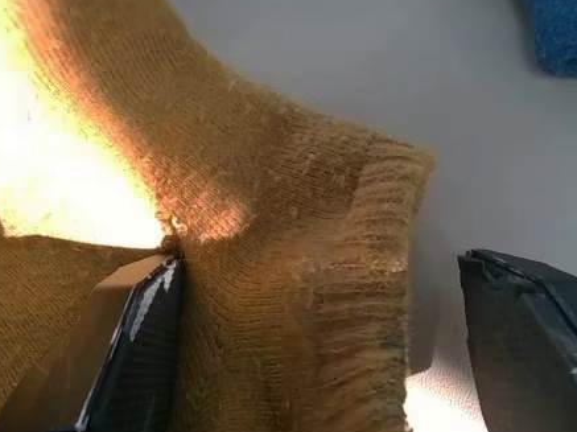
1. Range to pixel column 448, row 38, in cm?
Roughly 14.3 cm
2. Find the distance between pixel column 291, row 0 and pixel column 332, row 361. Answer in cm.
Roughly 10.5 cm
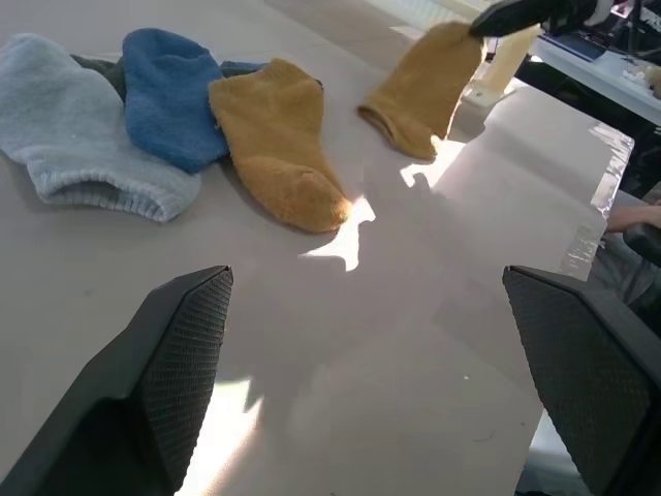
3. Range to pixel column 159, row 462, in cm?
Roughly 6.5 cm
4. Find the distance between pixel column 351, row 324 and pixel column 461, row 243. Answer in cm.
Roughly 12.5 cm
